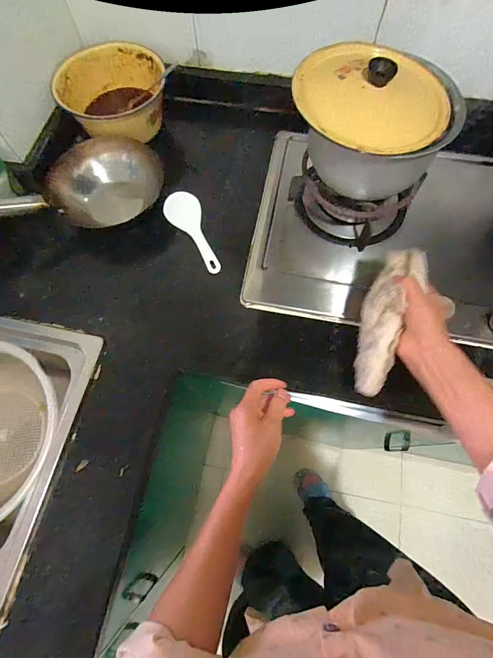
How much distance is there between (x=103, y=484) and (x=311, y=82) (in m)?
0.632

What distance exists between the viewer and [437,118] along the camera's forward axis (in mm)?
455

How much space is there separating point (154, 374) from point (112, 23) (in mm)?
751

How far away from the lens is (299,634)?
0.269 m

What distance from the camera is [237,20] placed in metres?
0.640

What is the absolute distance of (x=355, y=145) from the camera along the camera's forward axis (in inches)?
16.72

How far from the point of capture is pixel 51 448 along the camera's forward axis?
1.591 ft

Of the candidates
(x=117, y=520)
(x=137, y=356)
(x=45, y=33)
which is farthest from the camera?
(x=45, y=33)

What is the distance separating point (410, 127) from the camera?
44.3 centimetres

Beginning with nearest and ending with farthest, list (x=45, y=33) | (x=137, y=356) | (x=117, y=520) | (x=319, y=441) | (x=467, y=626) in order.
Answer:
(x=467, y=626), (x=117, y=520), (x=137, y=356), (x=45, y=33), (x=319, y=441)

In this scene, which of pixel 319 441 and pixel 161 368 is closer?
pixel 161 368

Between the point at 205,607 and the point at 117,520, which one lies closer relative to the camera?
the point at 205,607

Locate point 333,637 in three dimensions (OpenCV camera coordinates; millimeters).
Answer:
(64, 226, 249)

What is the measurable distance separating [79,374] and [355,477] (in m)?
0.981

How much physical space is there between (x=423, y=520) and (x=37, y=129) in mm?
1403

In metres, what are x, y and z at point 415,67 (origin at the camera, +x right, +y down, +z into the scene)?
(0.240, -0.373, 0.484)

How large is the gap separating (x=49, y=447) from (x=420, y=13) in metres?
0.920

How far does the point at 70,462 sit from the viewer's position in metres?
0.484

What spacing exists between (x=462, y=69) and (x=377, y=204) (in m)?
0.354

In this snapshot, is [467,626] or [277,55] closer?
[467,626]

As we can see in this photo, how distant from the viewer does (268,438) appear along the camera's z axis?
1.216ft

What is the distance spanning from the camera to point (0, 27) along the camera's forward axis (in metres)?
0.544

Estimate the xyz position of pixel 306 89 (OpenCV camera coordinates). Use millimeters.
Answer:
(81, -319, 454)
